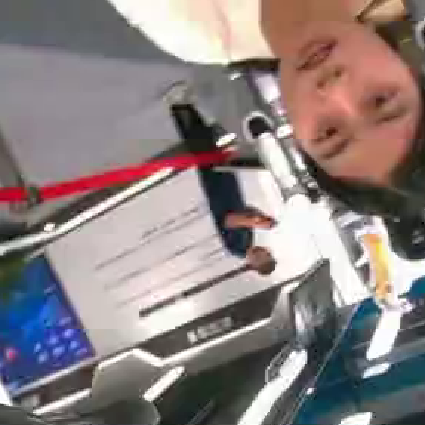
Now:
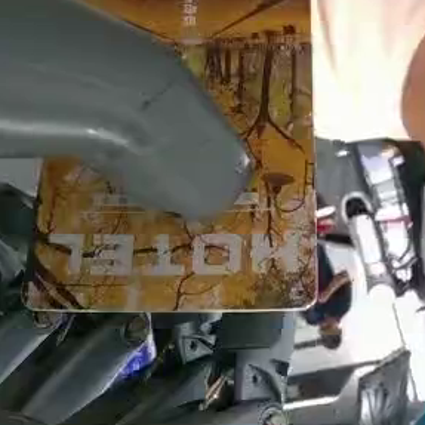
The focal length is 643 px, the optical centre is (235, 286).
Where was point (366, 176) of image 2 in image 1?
[261, 95]
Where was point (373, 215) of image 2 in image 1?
[276, 131]
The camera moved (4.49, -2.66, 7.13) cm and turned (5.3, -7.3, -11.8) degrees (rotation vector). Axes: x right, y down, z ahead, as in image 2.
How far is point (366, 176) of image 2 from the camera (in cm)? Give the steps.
Same point in image 1: (261, 95)
Lens distortion: small
Without the rotation = (261, 95) rotated by (-5.3, 7.3, 11.8) degrees = (374, 173)
Shift in x = 374 − 366 = 8 px, too small to triangulate
Estimated depth ≈ 199.4 cm
